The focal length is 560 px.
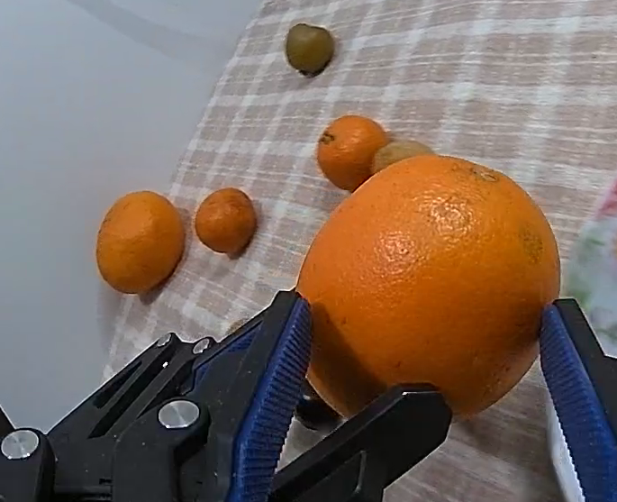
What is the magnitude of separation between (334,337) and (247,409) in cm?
4.1

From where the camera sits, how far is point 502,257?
11.0cm

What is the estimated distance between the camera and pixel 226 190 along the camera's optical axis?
33.3 centimetres

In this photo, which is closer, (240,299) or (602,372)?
(602,372)

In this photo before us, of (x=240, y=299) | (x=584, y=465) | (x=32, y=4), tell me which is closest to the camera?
(x=584, y=465)

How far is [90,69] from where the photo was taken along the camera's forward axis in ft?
1.304

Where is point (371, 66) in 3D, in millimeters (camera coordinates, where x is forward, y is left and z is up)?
(312, -36, 108)

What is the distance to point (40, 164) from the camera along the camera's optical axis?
1.277 ft

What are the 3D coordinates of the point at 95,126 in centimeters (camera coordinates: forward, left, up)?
(41.1, 17.2, 9.1)

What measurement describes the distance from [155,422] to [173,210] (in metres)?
0.323

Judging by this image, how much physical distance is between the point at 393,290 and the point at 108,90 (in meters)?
0.372

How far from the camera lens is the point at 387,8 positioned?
12.72 inches

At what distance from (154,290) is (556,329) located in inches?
13.47

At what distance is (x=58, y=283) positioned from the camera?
41.7 centimetres

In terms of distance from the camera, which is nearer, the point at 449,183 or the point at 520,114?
the point at 449,183

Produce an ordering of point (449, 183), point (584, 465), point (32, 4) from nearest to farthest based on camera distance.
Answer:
1. point (584, 465)
2. point (449, 183)
3. point (32, 4)

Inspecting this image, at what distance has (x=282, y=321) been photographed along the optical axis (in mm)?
110

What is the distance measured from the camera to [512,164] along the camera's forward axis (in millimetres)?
220

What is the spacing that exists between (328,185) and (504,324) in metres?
0.202

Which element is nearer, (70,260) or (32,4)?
(32,4)

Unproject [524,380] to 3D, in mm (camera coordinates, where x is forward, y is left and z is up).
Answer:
(185, -75, -49)

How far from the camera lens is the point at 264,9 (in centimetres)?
44.2
